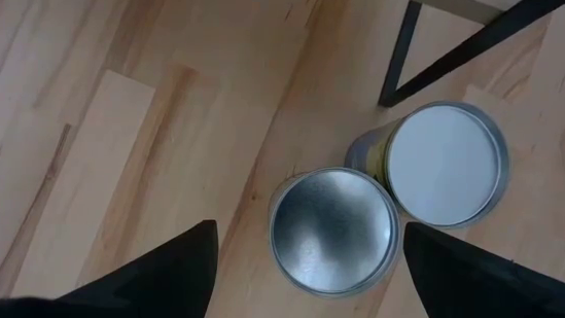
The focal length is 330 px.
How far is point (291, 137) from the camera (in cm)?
26.7
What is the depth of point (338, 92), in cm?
26.9
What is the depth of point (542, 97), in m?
0.28
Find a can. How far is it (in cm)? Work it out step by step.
Position in the image: (448, 134)
Opposite edges: (399, 206), (476, 107)
Span in pixels = √((476 - 399)² + (206 - 107)²) = 125 px
True span ≈ 6.9 cm
Depth = focal length · true span / span in pixels = 330 · 6.9 / 125 = 18.2 cm
